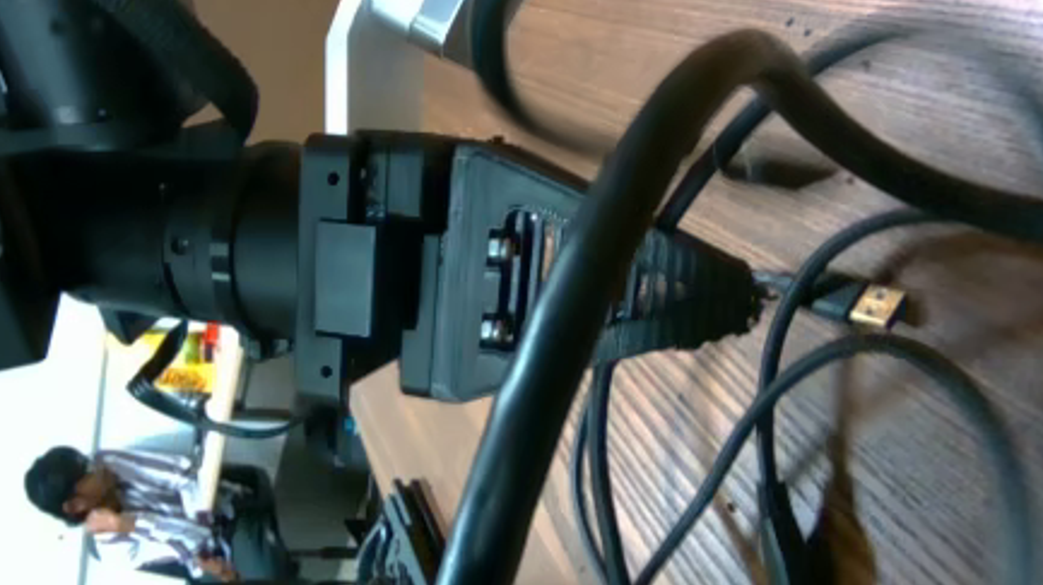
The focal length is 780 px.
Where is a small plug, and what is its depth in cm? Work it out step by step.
Position in the image: (793, 557)
Endpoints: (767, 573), (824, 561)
Apparent size = √((824 − 767)² + (573 − 561)²) = 58 px
Real size ≈ 1.8 cm
Distance from the camera = focal length × real size / apparent size = 780 × 1.8 / 58 = 24.2 cm
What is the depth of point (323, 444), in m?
2.339
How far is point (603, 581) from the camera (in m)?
0.348
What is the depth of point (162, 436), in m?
2.378
